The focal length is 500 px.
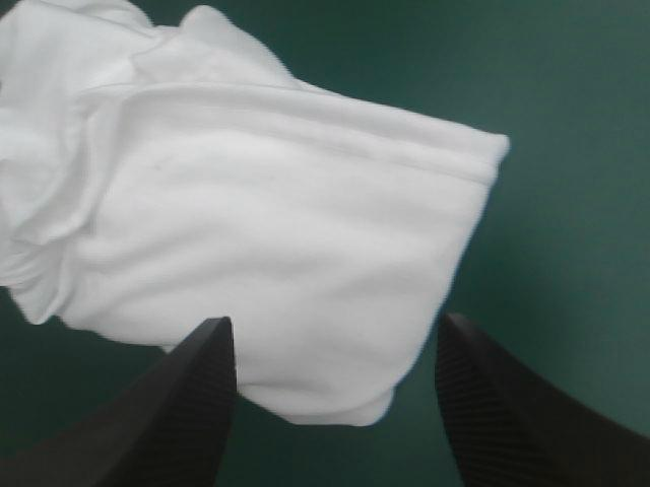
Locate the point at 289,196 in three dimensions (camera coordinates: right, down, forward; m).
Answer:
(-0.015, -0.010, 0.220)

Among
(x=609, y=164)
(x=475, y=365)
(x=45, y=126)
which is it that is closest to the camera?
(x=475, y=365)

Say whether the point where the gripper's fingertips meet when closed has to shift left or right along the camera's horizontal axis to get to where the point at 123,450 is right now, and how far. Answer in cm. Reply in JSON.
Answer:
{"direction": "left", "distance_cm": 2.8}

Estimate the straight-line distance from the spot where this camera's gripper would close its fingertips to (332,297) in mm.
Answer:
91

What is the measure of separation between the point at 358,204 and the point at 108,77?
13.2cm

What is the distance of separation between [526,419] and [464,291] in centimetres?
13.8

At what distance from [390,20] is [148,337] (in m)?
0.179

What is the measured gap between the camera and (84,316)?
241 mm

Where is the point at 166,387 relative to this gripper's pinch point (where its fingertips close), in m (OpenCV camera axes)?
(-0.029, -0.003, -0.035)

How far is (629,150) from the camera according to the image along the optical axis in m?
0.190

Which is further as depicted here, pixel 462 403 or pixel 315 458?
pixel 315 458

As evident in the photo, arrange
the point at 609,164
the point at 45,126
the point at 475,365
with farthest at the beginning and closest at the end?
the point at 45,126, the point at 609,164, the point at 475,365

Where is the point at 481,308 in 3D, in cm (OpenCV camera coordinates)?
(6.5, 3.7, 20.8)

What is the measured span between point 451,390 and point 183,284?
0.149 m

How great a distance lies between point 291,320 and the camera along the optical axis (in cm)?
21.6

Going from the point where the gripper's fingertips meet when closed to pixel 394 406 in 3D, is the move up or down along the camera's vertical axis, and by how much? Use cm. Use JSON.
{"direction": "down", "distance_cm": 4.8}

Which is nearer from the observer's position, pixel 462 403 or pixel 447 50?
pixel 462 403

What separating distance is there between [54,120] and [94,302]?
90mm

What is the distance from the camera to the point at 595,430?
72 mm

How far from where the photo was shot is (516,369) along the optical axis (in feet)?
0.298

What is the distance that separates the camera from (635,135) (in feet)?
0.623

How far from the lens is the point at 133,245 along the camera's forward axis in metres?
0.230

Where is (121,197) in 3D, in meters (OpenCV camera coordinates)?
(-0.094, -0.011, 0.234)

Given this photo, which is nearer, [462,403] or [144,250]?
[462,403]

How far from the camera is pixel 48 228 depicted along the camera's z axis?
24.0cm

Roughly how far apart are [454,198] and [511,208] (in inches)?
0.89

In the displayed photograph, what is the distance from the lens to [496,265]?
0.206 m
